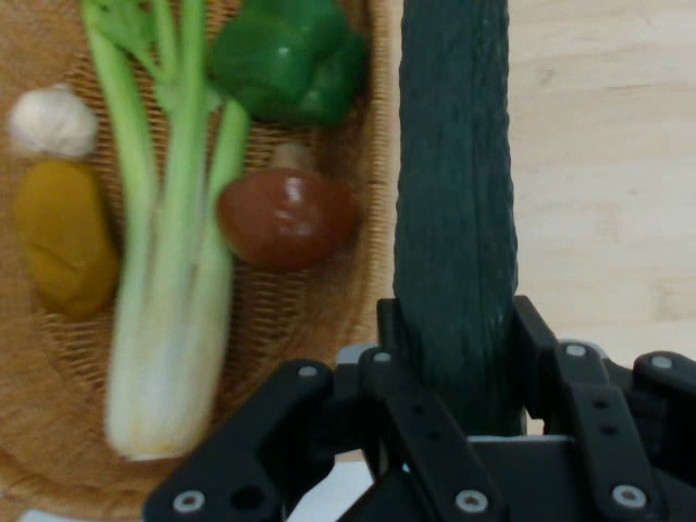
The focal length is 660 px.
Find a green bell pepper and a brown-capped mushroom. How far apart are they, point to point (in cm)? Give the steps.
Green bell pepper: pixel (288, 56), depth ~ 33.0 cm
Brown-capped mushroom: pixel (284, 214), depth ~ 33.5 cm
Offset across the image ~ 7.9 cm
Depth offset = 33.5 - 33.0 = 0.5 cm
Total distance = sqrt(offset across the image**2 + depth offset**2) = sqrt(7.9**2 + 0.5**2) = 7.9 cm
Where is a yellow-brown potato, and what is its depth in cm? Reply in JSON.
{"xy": [64, 236], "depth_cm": 35.6}
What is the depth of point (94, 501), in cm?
32.1
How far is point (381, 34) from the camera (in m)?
0.345
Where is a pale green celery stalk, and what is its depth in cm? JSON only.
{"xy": [164, 283], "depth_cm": 36.2}
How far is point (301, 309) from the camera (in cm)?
39.3
